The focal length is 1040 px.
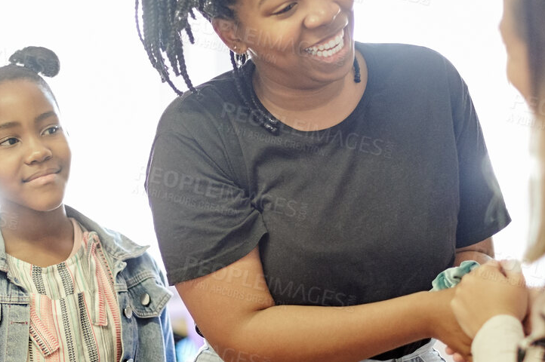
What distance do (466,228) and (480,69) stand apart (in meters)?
2.10

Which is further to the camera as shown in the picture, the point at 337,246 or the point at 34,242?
the point at 34,242

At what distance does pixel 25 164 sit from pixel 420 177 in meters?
0.59

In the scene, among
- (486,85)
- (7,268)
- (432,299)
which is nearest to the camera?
(432,299)

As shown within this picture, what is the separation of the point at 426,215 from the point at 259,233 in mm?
207

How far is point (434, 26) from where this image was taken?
3.41 metres

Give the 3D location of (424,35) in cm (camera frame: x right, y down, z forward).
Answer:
(50, -48, 343)

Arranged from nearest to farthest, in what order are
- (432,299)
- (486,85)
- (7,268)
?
1. (432,299)
2. (7,268)
3. (486,85)

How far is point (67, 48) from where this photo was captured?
138 inches

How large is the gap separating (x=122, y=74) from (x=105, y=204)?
0.45m

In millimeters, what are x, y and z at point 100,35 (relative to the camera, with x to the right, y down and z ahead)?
(-585, -497, 3518)

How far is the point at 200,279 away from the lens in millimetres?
1256

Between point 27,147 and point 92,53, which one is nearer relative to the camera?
point 27,147

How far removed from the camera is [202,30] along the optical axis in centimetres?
346

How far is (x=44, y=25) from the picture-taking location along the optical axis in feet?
11.5

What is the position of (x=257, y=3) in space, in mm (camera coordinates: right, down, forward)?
(-19, -222, 1301)

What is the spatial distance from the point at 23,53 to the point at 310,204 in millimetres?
635

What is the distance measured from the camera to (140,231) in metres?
3.52

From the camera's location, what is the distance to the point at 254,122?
132 cm

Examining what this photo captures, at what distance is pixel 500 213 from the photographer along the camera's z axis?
138cm

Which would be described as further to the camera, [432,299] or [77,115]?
[77,115]

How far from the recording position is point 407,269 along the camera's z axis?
50.4 inches

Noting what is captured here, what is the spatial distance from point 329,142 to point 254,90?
14 cm
